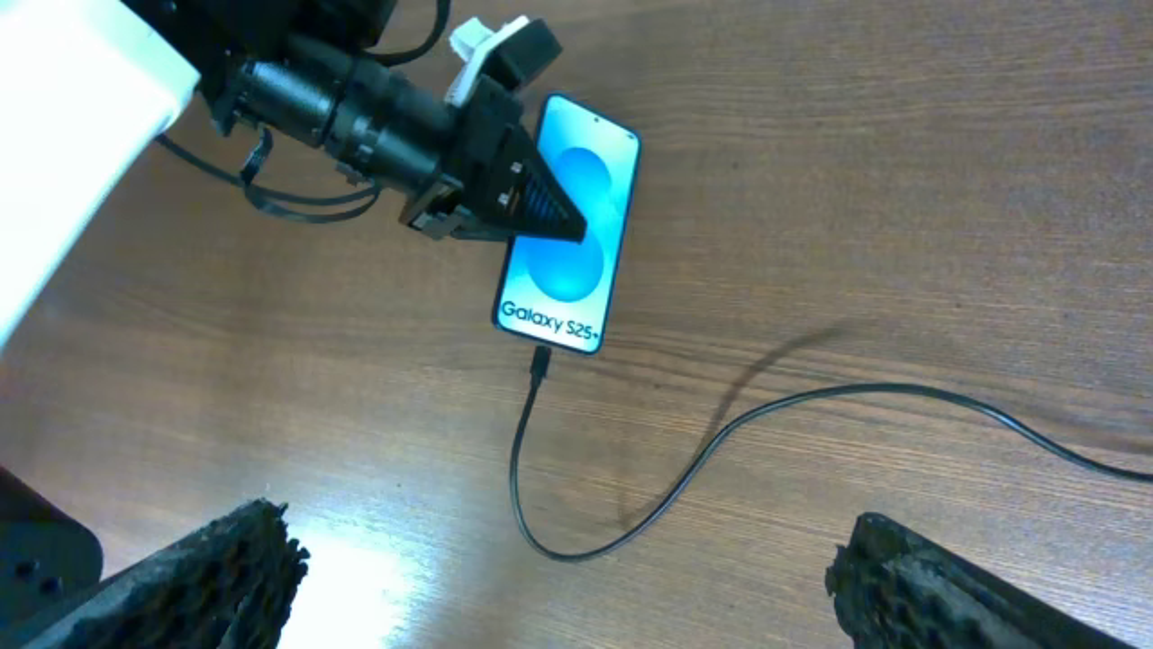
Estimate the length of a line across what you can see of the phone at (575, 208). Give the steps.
Actual span ≈ 15.7 cm
Opposite edges: (544, 341), (599, 113)
Span in pixels = sqrt((599 - 544)^2 + (341 - 113)^2) = 235 px
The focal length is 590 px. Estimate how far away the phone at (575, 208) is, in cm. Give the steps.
Depth = focal length * actual span / span in pixels = 590 * 15.7 / 235 = 39.4 cm
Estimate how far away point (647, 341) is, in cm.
39.0
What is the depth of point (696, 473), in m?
0.364
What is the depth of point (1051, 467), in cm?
29.6
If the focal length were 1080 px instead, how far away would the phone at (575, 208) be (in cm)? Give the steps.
Depth = focal length * actual span / span in pixels = 1080 * 15.7 / 235 = 72.2 cm
